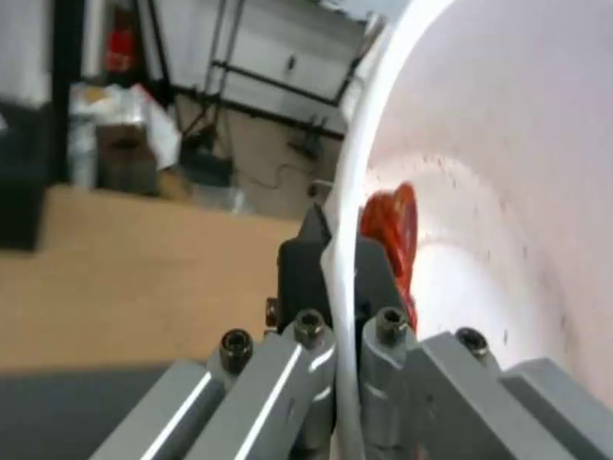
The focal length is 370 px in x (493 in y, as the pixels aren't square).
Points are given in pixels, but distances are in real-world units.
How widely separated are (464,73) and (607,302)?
13.0 cm

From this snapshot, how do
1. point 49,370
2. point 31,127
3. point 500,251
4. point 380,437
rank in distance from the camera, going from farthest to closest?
point 31,127 → point 49,370 → point 500,251 → point 380,437

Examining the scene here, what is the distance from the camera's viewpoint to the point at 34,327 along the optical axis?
1.287ft

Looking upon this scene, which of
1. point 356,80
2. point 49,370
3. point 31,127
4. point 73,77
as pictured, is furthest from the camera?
point 356,80

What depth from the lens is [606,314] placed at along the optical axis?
8.38 inches

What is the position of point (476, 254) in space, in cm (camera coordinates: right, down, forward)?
(10.2, 1.1, 22.2)

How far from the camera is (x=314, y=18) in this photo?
2.911m

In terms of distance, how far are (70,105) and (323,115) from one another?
282.2 centimetres

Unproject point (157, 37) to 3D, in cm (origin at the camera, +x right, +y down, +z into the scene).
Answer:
(-89.6, -87.3, 215.4)

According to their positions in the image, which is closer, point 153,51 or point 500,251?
point 500,251

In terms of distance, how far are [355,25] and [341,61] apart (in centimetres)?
24.1

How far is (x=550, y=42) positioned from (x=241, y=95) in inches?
115.24

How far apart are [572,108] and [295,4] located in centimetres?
288.5

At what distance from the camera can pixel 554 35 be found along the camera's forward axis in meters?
0.186

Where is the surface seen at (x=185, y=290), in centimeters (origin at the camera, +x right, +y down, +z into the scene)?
(-17.4, 6.5, 51.7)

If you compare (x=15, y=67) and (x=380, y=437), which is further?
(x=15, y=67)

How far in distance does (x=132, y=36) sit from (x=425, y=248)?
103.21 inches

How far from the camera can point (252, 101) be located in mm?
3006

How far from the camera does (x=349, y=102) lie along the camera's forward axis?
2.358m

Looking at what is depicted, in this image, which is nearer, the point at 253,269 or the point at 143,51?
the point at 253,269

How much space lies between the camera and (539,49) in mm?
190

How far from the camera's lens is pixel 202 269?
1.839 feet

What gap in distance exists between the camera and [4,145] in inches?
16.07
